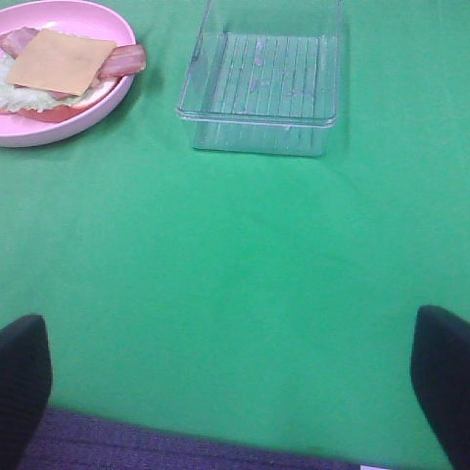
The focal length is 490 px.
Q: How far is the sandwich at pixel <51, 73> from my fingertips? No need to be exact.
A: 39 centimetres from the fingertips.
